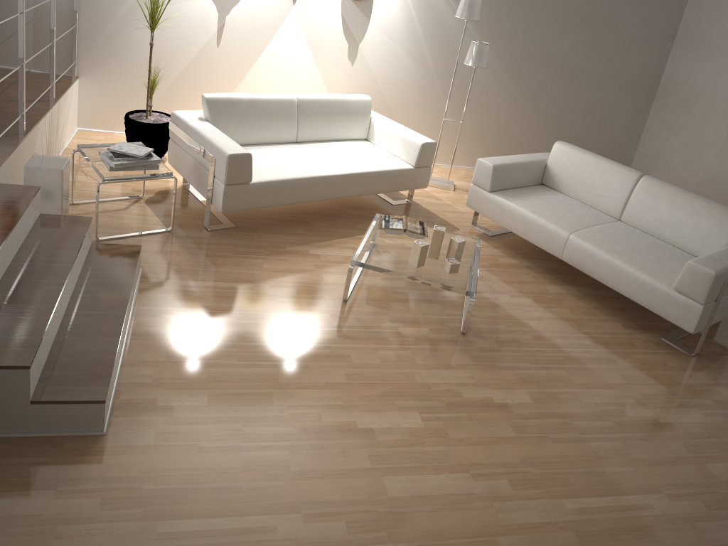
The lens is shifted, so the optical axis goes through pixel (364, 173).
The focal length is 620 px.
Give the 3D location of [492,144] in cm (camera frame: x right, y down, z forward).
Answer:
(128, -29, 621)

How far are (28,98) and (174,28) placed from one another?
130 cm

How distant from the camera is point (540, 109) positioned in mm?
6177

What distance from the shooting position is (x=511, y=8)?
18.8 feet

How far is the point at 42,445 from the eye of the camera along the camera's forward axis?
2221 mm

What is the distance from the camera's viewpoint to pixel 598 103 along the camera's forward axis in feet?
20.7

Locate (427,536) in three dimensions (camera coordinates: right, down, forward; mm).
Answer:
(220, 1256, 2155)

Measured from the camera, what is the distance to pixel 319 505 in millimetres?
2195

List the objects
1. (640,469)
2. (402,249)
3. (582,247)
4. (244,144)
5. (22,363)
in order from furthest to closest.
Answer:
(244,144)
(582,247)
(402,249)
(640,469)
(22,363)

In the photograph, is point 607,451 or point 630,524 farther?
point 607,451

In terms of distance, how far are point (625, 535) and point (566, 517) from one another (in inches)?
8.7

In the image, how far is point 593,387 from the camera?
3.14 metres

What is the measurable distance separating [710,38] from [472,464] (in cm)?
493

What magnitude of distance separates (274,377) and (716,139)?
4.72 m

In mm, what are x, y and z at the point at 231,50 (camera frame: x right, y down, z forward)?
(-1135, -1050, 5331)

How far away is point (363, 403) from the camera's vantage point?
273cm

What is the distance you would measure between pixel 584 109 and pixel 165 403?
5.09 meters

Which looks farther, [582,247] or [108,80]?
[108,80]

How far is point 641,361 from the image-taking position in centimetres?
345

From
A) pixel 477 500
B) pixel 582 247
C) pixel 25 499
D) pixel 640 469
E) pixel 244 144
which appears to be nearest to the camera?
pixel 25 499

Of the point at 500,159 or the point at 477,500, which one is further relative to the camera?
the point at 500,159

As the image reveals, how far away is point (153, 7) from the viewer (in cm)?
453

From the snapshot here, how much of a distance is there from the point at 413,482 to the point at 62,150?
147 inches
